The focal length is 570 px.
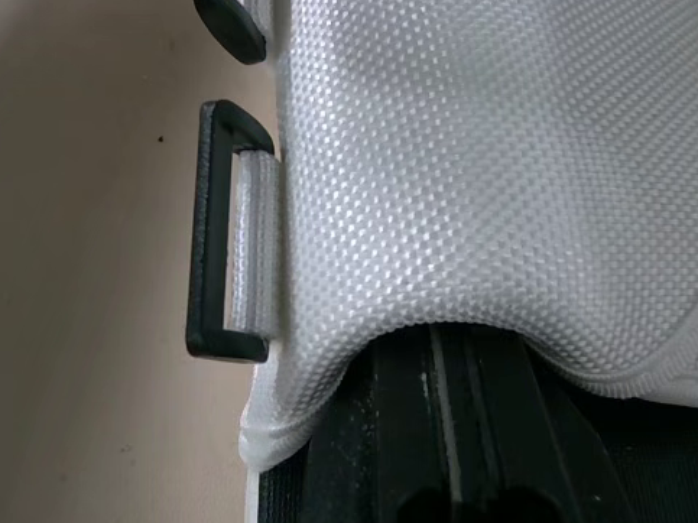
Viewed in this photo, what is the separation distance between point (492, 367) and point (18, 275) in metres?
0.10

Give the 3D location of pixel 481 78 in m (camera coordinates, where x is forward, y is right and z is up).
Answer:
(0.075, 0.018, 0.025)

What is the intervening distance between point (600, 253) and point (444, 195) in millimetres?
22

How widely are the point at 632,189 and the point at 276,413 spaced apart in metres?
0.06

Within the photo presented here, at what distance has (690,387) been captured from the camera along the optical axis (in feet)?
0.28

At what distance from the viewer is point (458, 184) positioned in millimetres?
68

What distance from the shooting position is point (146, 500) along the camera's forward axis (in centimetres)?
9.8

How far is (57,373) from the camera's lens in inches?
4.31

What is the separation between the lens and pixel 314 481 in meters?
0.06

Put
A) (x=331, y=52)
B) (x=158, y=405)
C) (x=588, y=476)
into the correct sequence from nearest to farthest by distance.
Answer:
1. (x=588, y=476)
2. (x=331, y=52)
3. (x=158, y=405)

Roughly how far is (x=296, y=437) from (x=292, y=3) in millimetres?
65

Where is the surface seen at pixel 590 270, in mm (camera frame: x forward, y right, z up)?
(68, 30, -1)

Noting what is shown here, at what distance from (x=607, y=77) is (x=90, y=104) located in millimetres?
117

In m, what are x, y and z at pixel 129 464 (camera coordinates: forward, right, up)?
(0.101, -0.038, -0.035)

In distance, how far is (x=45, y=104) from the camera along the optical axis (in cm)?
14.1

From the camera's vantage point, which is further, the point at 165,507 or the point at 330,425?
the point at 165,507

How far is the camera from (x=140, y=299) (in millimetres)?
116

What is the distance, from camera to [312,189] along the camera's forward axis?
7.5 centimetres

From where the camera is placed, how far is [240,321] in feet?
0.23

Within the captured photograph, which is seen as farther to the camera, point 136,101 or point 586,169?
point 136,101

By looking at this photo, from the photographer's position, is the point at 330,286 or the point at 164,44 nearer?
the point at 330,286

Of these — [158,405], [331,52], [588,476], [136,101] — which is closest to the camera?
[588,476]
